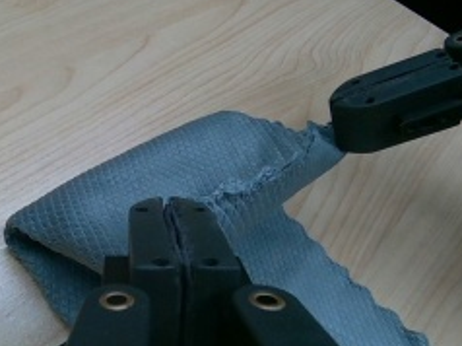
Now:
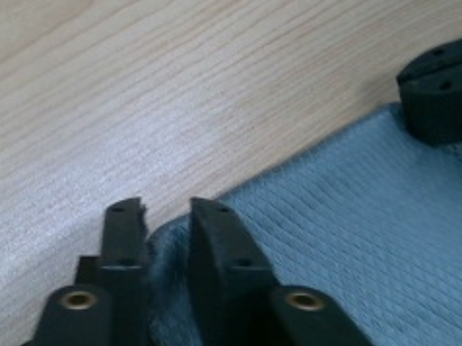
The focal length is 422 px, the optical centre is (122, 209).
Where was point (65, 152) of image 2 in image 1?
[0, 199]
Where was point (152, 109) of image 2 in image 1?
[62, 170]
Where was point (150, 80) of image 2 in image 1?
[61, 151]
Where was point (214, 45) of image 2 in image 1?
[105, 128]
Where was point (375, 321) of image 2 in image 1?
hidden
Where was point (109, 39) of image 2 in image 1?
[31, 123]
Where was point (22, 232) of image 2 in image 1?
out of view
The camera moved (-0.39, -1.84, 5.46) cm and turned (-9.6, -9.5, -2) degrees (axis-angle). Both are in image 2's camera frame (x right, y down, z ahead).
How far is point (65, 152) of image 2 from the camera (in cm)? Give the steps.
In image 1: (0, 199)
Lens distortion: small
With the camera's turn undone = (0, 199) rotated by (9.6, 9.5, 2) degrees = (73, 126)
Shift in y = 126 - 152 = -26 px
Pixels from centre = 126 - 209 = -83 px
Depth = (focal length × move down - pixels from centre × move ahead) / shift = (422 × (-1.84) - (-83) × 5.46) / (-26) = (-776.48 - (-453.18)) / (-26) = -323.3 / (-26) = 12.4 cm
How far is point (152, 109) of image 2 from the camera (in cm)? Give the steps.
In image 1: (62, 170)
Lens distortion: small
With the camera's turn undone = (62, 170) rotated by (9.6, 9.5, 2) degrees = (134, 97)
Shift in x = 134 - 152 = -18 px
Pixels from centre = 134 - 122 = 12 px
Depth = (focal length × move right - pixels from centre × move ahead) / shift = (422 × (-0.39) - 12 × 5.46) / (-18) = (-164.58 - 65.52) / (-18) = -230.1 / (-18) = 12.8 cm
